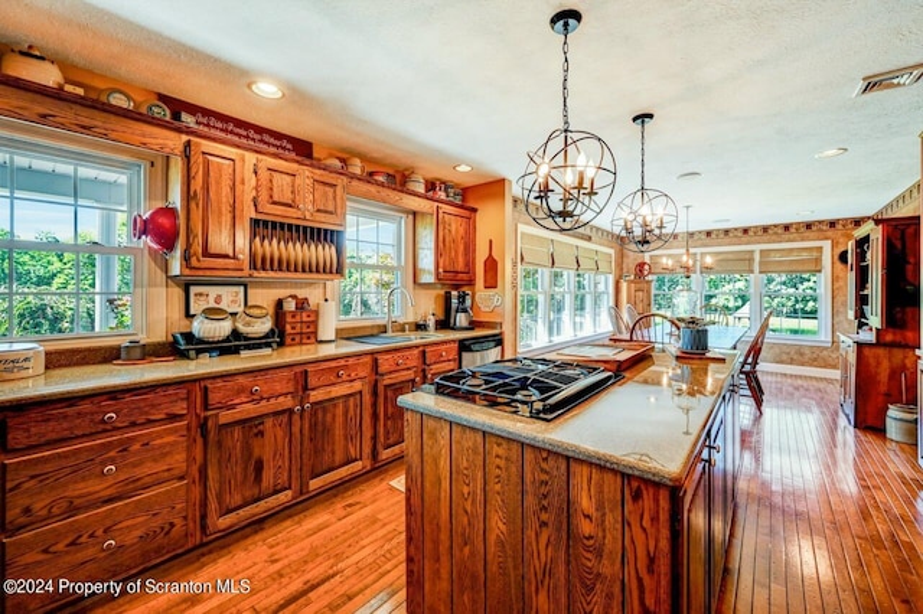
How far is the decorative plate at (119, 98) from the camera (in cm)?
213.3
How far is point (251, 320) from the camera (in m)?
2.59
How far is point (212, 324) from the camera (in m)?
2.38
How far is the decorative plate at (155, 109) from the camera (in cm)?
225.4
